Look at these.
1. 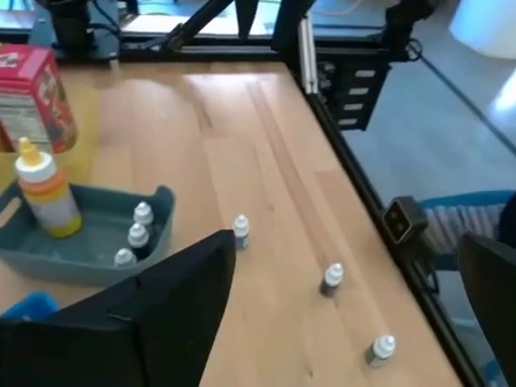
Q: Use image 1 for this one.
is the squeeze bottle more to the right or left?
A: Left
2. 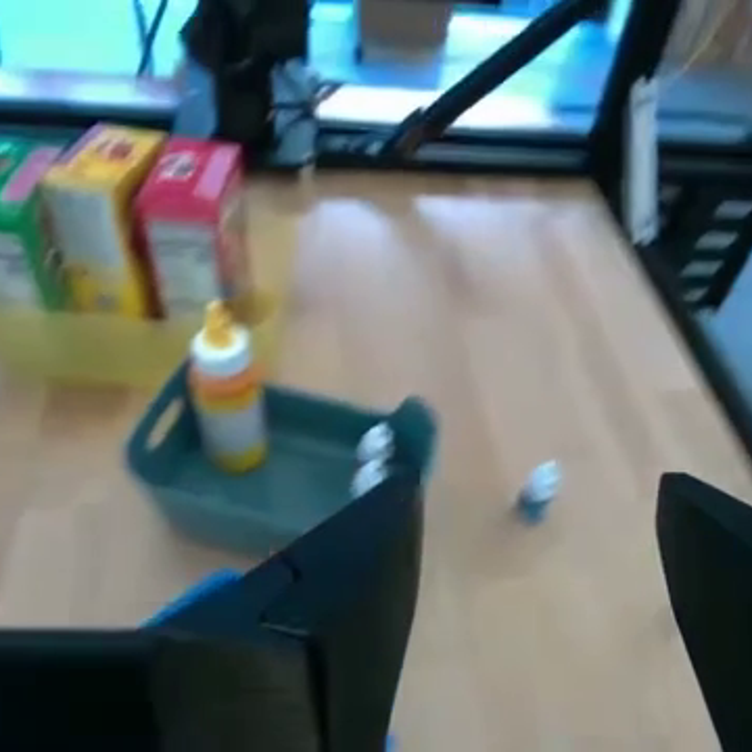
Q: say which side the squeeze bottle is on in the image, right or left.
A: Left
